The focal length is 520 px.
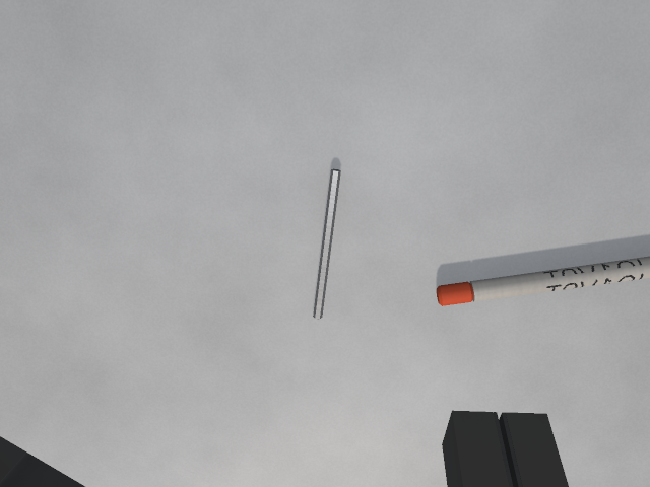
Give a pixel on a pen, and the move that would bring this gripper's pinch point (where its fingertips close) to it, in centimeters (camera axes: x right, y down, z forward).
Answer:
(544, 281), offset (3.9, -2.8, 6.5)

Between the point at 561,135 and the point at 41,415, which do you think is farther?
the point at 41,415

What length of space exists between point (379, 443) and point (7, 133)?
18.2 centimetres

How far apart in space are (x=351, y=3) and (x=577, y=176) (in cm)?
9.5

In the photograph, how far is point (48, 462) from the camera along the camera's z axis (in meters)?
0.222

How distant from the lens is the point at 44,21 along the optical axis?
0.561ft

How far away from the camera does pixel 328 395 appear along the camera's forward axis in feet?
0.678

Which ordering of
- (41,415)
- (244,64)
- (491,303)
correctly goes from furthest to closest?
(41,415) > (491,303) > (244,64)

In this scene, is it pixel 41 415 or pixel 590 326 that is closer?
pixel 590 326

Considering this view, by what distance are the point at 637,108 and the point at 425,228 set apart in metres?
0.079

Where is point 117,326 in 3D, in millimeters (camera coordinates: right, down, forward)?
(-80, 32, 202)

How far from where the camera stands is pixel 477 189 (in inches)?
7.12

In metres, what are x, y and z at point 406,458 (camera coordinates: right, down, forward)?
(0.033, 0.088, 0.214)

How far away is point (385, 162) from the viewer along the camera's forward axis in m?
0.180

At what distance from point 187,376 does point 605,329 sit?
16.1 cm

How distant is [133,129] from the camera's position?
18.0cm

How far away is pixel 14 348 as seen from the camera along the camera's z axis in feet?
0.677

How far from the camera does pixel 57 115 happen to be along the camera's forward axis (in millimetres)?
179
